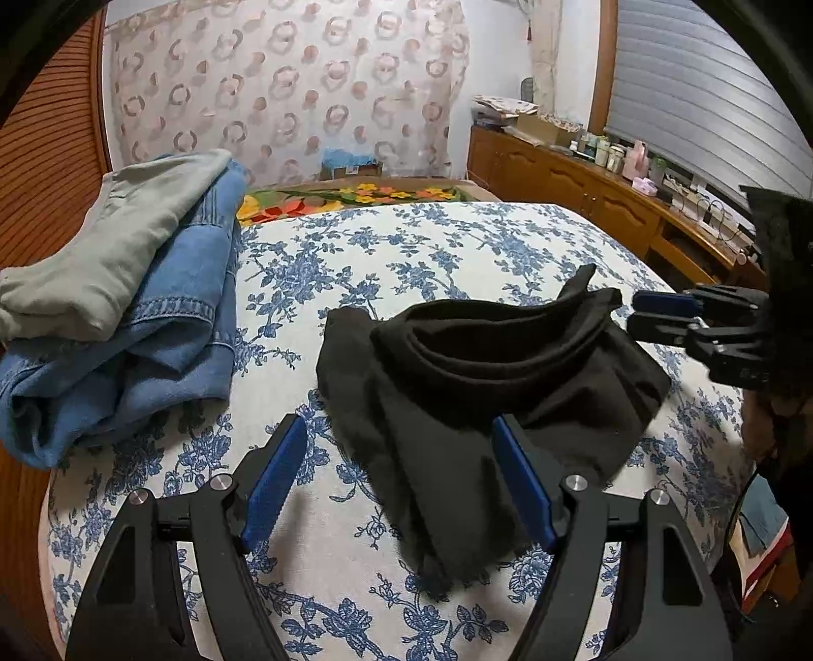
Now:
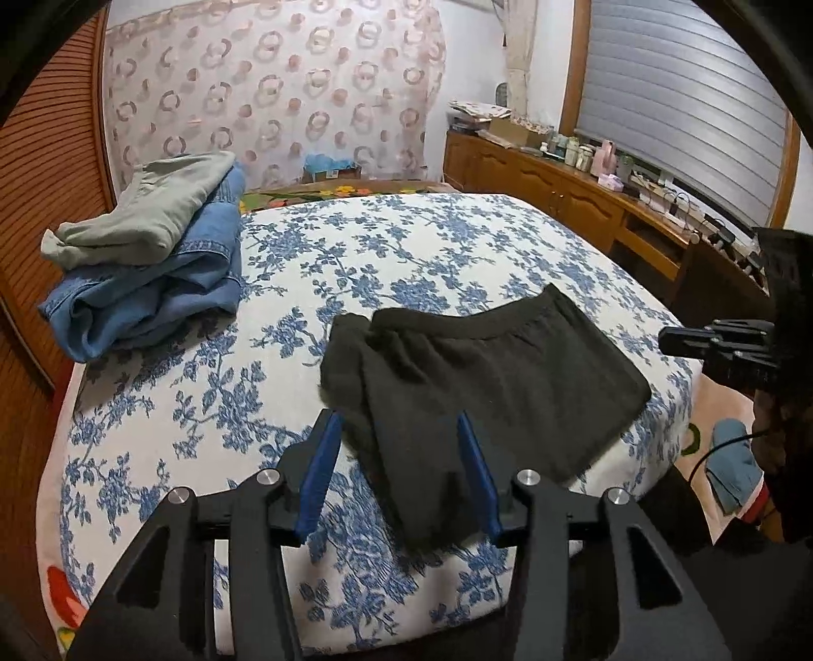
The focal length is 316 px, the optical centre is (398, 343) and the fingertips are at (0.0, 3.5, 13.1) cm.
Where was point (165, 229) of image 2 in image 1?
[102, 295]
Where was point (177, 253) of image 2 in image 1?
[130, 322]
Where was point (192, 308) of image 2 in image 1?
[162, 402]
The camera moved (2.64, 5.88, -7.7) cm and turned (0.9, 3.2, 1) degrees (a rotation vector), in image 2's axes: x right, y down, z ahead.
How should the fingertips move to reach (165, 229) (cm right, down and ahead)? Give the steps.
Match in image 1: (102, 295)
Lens distortion: too large to triangulate
Depth by eye ≈ 15.7 cm
Right of the camera ≈ -15.4 cm
Down from the camera ≈ -7.6 cm
From the fingertips = (right, down, depth) - fingertips = (-15.4, -7.6, 15.7) - (0.0, 3.5, 13.1) = (-15.4, -11.1, 2.6) cm
Would the fingertips close on that exact spot? no
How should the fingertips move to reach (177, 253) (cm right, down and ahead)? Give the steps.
Match in image 1: (130, 322)
Lens distortion: significant, but it mostly cancels in the depth
Corrected for the turn = (130, 322) rotated by (-0.9, -3.2, -1) degrees = (98, 331)
Shift in x = 98 - 177 = -79 px
Pixels from centre = 98 - 398 = -300 px
Depth = (focal length × move right - pixels from centre × move ahead) / shift = (316 × 2.64 - (-300) × (-7.7)) / (-79) = (834.24 - 2310) / (-79) = -1475.76 / (-79) = 18.7 cm
Right of the camera ≈ -16.6 cm
Down from the camera ≈ -6.8 cm
From the fingertips = (right, down, depth) - fingertips = (-16.6, -6.8, 18.7) - (0.0, 3.5, 13.1) = (-16.6, -10.3, 5.6) cm
Would the fingertips close on that exact spot? no
